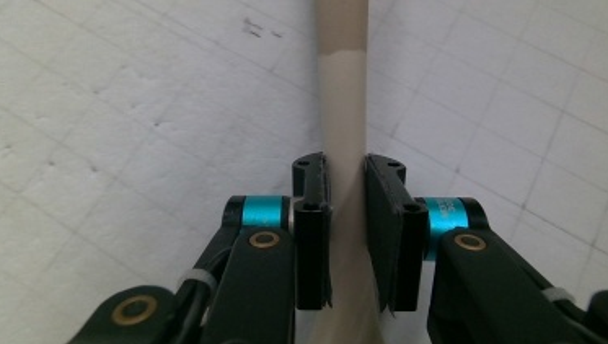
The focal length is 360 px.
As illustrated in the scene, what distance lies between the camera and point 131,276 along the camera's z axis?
11.1 centimetres

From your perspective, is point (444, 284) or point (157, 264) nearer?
point (444, 284)

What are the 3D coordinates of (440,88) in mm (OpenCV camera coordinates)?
(49, -30, 126)

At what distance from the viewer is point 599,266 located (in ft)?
0.363

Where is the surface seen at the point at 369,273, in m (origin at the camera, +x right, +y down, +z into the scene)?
(0.016, 0.025, 0.088)

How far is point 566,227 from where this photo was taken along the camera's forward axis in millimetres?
114

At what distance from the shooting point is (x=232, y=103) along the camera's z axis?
4.91 inches

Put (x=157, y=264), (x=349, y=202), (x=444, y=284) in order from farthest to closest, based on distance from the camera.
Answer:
(x=157, y=264), (x=349, y=202), (x=444, y=284)

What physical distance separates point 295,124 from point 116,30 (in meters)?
0.077

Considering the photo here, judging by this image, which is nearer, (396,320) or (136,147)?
(396,320)

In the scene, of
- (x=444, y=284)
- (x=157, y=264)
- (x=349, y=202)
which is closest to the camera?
(x=444, y=284)

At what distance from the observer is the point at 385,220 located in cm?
7.6

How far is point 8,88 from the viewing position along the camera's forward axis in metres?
0.127

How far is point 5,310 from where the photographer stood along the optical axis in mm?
109

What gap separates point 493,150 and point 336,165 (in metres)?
0.062

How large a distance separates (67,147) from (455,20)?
5.81 inches

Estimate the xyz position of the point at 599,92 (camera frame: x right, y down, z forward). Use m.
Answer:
(0.108, -0.029, 0.125)

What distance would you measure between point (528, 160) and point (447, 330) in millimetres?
80

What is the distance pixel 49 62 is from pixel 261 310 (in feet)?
0.431

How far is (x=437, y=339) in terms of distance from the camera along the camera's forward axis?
0.231 ft

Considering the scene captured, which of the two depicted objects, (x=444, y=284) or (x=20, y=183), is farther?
(x=20, y=183)

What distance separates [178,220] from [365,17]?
0.305 feet

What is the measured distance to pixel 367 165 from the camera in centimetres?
9.2
